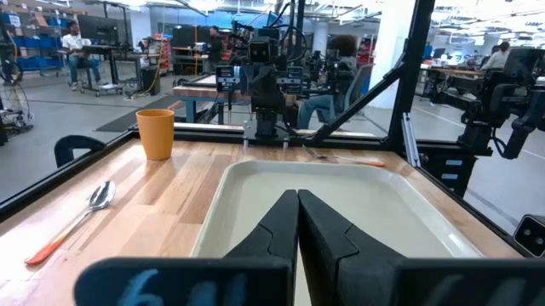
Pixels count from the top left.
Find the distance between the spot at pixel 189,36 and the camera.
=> 491.1 centimetres
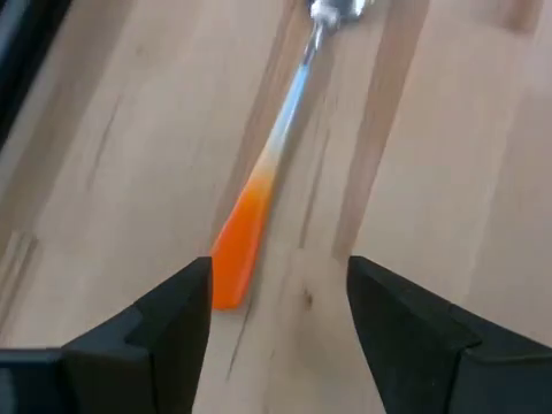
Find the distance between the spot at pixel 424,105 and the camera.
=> 13.9 centimetres
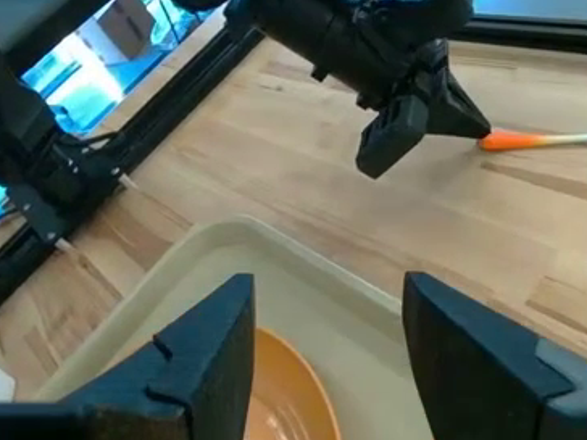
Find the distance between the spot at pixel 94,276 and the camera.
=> 57.2 centimetres
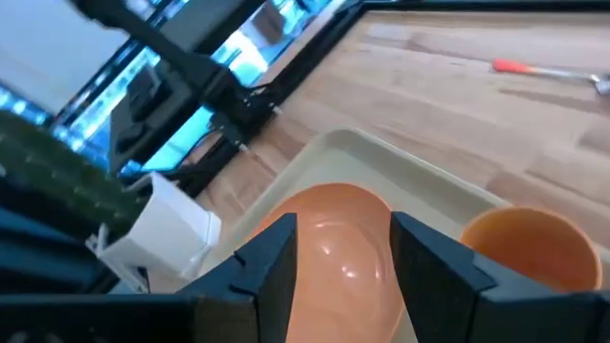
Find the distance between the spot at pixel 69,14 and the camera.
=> 267.9 centimetres
